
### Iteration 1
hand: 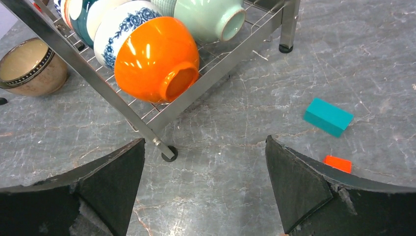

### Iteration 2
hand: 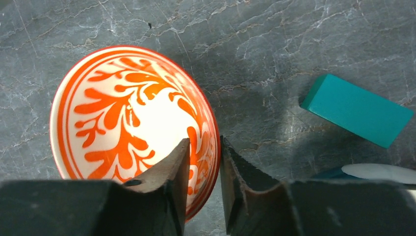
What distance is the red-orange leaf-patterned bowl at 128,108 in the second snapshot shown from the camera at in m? About 0.161 metres.
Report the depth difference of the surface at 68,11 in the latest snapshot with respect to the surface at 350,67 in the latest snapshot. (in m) by 0.052 metres
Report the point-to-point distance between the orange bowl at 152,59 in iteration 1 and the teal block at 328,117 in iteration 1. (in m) Somewhere around 0.222 metres.
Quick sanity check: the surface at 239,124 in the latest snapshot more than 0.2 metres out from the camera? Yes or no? no
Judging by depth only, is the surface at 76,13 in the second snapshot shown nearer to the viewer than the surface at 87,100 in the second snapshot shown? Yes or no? no
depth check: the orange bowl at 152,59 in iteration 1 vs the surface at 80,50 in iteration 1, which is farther The surface at 80,50 in iteration 1 lies farther out.
